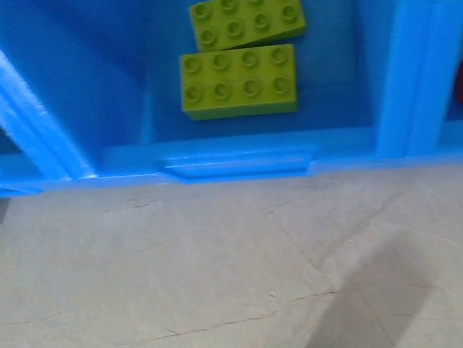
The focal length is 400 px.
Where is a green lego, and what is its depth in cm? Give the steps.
Pixel: (260, 15)
Edges: (194, 32), (300, 4)
Size in the image = sqrt((300 - 194)^2 + (32 - 4)^2) = 110 px
Actual size: about 6.3 cm
Distance = focal length * actual size / size in the image = 400 * 6.3 / 110 = 22.9 cm
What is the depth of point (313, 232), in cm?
23.0
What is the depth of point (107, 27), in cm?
19.9
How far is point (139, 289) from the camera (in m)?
0.238
